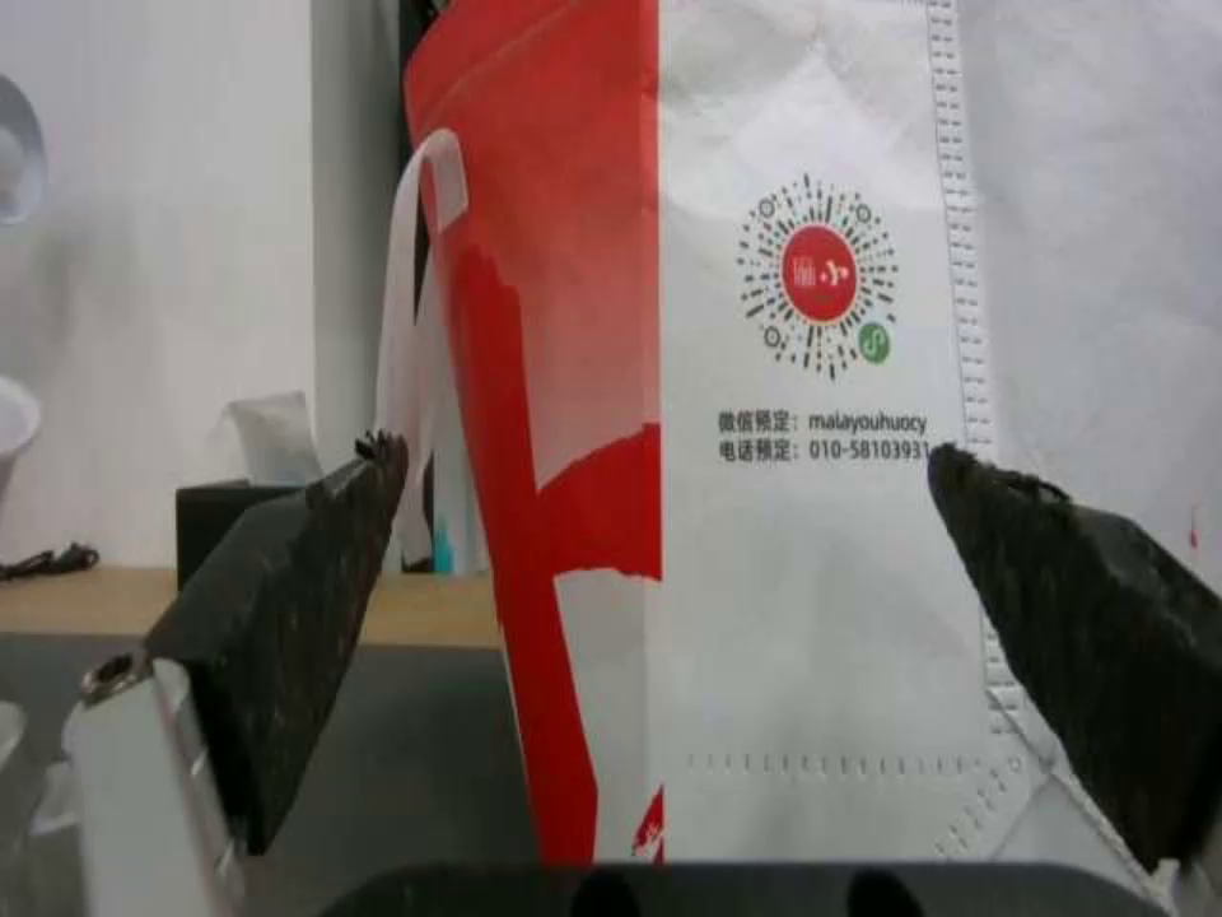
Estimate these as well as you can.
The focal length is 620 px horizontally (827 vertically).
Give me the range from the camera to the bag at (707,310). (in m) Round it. It's 0.18 m away.
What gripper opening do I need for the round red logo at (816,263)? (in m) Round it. 0.02 m wide.
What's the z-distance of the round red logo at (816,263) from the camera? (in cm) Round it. Roughly 18 cm.
